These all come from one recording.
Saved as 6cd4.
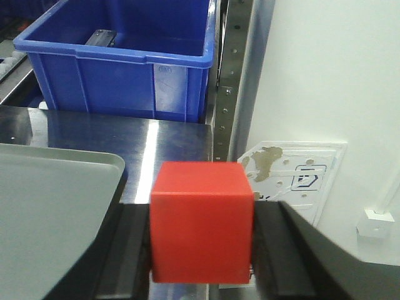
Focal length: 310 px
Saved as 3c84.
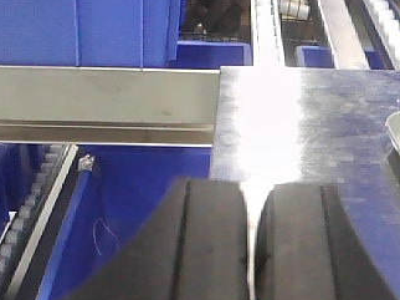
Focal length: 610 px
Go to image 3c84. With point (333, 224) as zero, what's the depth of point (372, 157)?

35.2 centimetres

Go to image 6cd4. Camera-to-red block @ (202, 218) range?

9.9 centimetres

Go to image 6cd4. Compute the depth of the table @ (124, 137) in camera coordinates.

55.4 centimetres

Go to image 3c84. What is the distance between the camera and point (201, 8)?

180.1 centimetres

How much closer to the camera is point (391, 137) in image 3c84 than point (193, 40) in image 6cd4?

50.9 centimetres

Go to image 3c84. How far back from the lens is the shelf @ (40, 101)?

66.1 centimetres

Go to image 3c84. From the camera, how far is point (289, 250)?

9.7 centimetres

